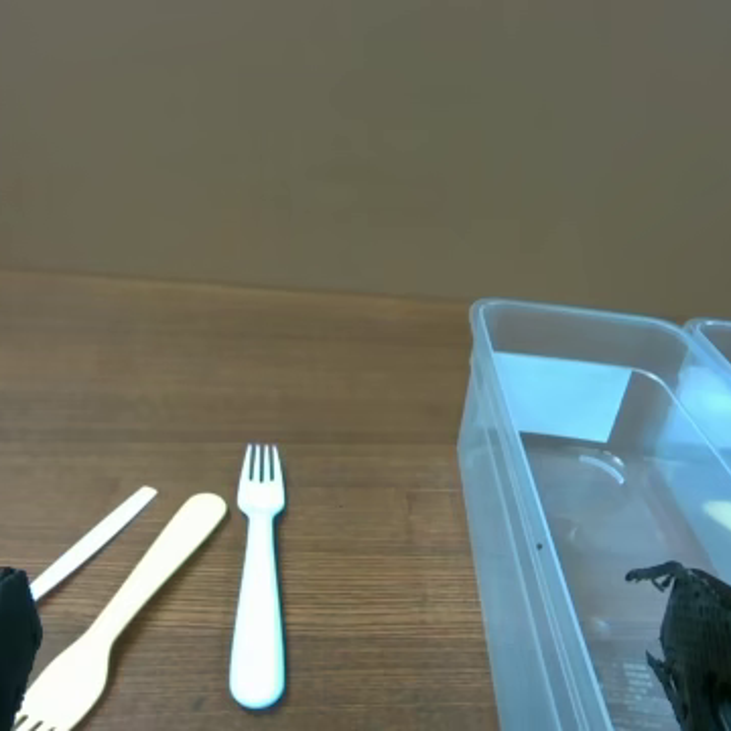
In image terms, is the white fork located at (258,620) left of the end effector? (yes/no)
Yes

Along the approach axis only, how far from the fingertips to the white fork located at (258,620)? Report lengths in centimeters.
Roughly 14.2 centimetres

Teleop check: in the wrist view, should I jog up or down to line up with the white fork located at (258,620), and how far? Report lengths in centimeters.
Down: 15.7 centimetres

